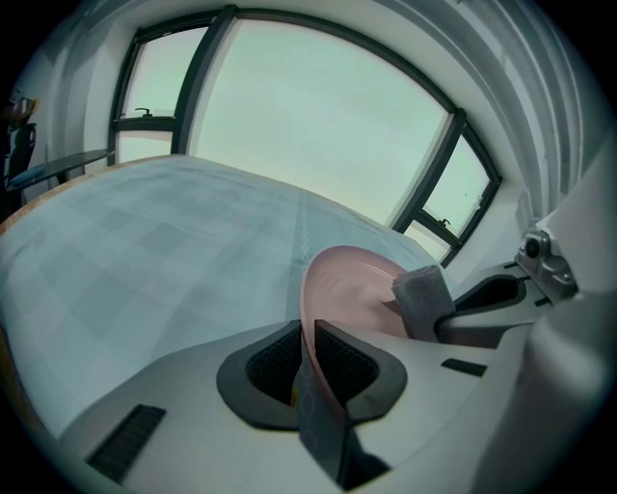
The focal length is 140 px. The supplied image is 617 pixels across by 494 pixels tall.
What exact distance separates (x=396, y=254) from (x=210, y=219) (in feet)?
1.532

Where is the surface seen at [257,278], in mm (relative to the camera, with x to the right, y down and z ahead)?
(-53, 33, 147)

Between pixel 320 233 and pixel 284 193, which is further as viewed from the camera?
pixel 284 193

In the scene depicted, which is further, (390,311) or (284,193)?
(284,193)

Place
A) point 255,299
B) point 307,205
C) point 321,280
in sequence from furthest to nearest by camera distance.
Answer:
point 307,205 > point 321,280 > point 255,299

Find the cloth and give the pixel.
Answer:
[423, 300]

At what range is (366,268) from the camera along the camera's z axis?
0.214 metres

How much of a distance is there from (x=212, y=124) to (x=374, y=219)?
128.0 cm

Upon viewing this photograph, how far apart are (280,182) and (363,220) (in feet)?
1.226

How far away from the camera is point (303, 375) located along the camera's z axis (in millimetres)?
101

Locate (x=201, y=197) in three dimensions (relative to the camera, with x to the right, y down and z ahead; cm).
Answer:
(-20.4, -9.6, 23.2)

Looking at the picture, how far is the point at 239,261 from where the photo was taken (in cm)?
15.5

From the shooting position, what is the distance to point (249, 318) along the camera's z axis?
0.109 meters

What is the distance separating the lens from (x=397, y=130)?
2.248ft

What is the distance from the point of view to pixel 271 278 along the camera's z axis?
154 millimetres

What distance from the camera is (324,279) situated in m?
0.162

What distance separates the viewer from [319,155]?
79.0 cm

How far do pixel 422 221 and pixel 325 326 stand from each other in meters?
1.307
